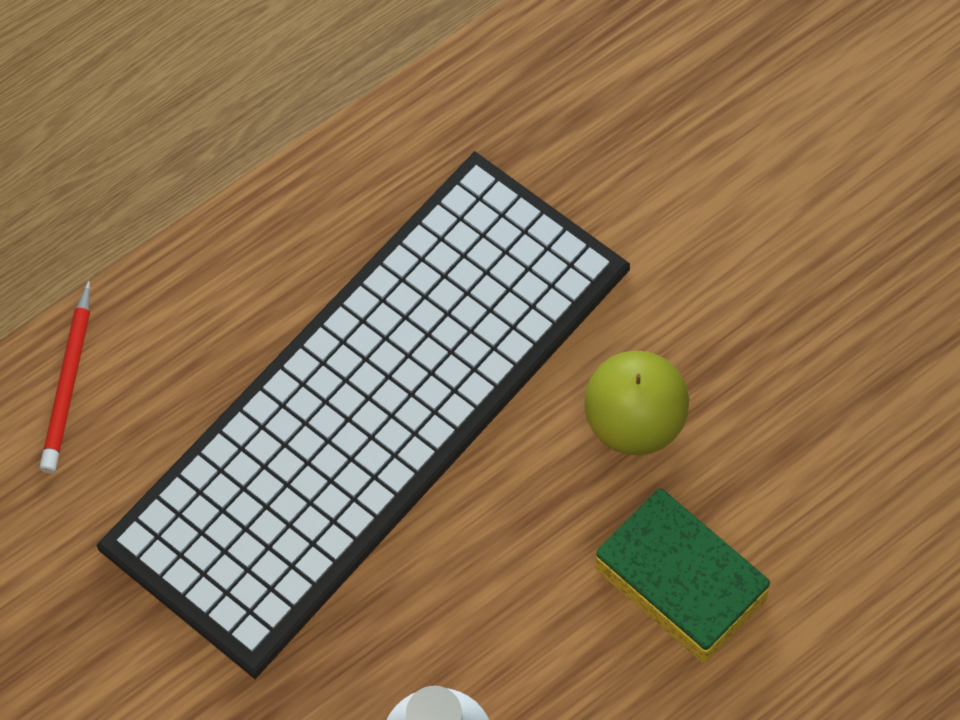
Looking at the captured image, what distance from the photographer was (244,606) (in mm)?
1654

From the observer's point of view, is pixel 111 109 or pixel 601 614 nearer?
pixel 601 614

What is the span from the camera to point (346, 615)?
5.463 ft

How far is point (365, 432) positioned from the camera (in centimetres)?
170.2

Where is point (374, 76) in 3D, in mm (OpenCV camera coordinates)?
(-107, -287, 2773)

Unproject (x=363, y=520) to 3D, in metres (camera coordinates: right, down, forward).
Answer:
(-0.071, 0.098, 1.673)

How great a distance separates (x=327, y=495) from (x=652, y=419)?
0.671 feet

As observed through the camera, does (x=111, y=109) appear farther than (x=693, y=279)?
Yes

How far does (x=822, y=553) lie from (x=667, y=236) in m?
0.237

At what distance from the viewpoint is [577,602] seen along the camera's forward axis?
1665 millimetres

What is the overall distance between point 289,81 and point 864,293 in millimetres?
1138

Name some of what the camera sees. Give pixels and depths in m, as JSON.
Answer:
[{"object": "keyboard", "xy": [362, 413], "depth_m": 1.704}]

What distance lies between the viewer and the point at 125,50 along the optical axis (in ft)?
9.165

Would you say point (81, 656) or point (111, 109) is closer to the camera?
point (81, 656)

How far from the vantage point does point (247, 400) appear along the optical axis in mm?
1713

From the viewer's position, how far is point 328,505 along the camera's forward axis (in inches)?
66.07

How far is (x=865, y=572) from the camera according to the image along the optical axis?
5.477ft

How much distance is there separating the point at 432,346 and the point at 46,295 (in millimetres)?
1031
